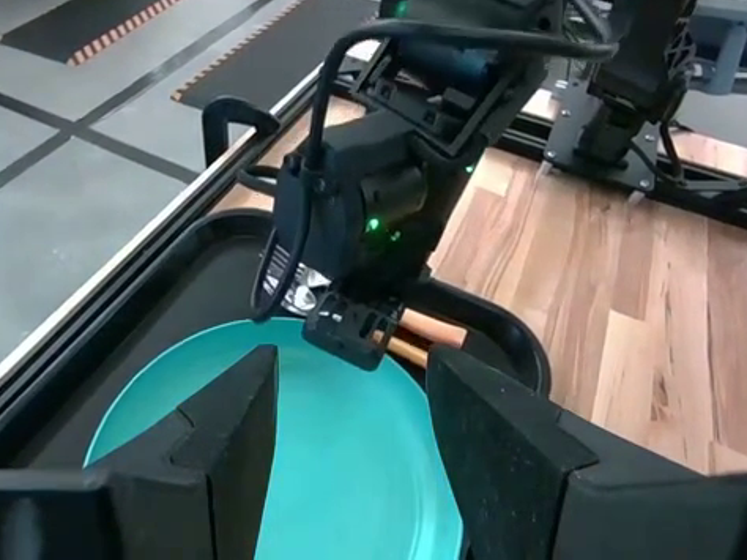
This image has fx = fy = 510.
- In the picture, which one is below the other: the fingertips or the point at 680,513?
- In the picture, the point at 680,513 is below the fingertips.
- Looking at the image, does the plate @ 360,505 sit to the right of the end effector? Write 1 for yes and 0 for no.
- 1
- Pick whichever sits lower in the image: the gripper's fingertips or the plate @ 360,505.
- The plate @ 360,505 is lower in the image.
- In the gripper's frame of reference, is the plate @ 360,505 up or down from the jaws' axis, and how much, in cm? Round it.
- The up/down offset of the plate @ 360,505 from the tool axis, in the gripper frame, is 22 cm down.
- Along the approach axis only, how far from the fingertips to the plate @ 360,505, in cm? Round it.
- For the fingertips to be even with the plate @ 360,505, the arm must advance 19 cm.
